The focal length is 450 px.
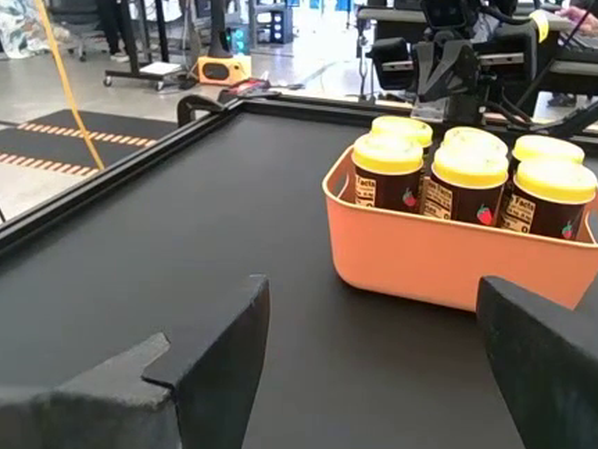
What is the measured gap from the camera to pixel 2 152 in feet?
9.31

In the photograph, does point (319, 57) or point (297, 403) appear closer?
point (297, 403)

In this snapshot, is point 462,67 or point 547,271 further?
point 462,67

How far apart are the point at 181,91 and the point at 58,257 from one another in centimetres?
405.0

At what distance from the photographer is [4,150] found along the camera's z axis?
2863 millimetres

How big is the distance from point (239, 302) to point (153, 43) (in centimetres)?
510.9

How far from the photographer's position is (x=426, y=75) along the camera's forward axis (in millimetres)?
486

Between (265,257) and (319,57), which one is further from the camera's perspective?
(319,57)

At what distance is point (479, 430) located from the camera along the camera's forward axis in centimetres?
24.0

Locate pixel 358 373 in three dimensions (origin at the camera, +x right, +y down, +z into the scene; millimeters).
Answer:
(37, 92, 276)

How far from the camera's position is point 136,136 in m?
3.12

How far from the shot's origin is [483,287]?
0.10 meters

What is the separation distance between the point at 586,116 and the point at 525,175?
44.2 cm

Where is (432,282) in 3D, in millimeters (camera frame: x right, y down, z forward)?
(94, 41, 312)

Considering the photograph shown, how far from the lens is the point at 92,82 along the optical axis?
4.37 m

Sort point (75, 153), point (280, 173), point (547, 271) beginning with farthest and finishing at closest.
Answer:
point (75, 153), point (280, 173), point (547, 271)

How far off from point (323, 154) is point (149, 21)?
4635 millimetres

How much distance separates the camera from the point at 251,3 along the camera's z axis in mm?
4774

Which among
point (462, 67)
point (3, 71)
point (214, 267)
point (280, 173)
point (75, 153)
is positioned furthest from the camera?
point (3, 71)

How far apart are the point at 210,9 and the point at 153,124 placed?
162.5cm

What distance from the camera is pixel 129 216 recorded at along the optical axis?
449mm

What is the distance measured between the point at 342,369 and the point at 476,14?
0.42 meters

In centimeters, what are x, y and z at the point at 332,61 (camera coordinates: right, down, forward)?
(34.4, -165.1, 455.6)
